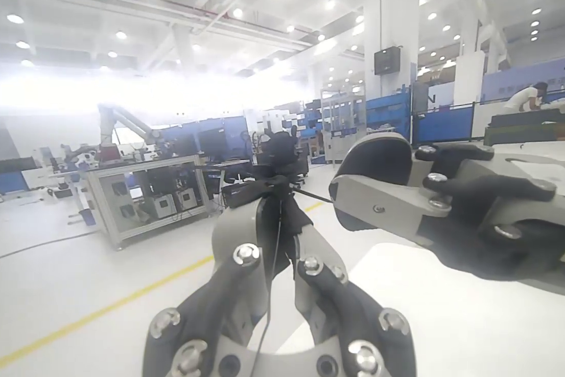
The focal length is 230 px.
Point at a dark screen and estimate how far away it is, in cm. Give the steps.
Pixel: (388, 62)
Opposite edges: (374, 61), (400, 61)
Apparent size = 400 - 374 = 26 px
Actual size ≈ 68.8 cm
Distance = focal length * actual size / apparent size = 230 * 68.8 / 26 = 608.6 cm
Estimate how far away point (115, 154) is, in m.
2.785
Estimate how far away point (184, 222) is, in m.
3.316
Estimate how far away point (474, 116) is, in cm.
586.9
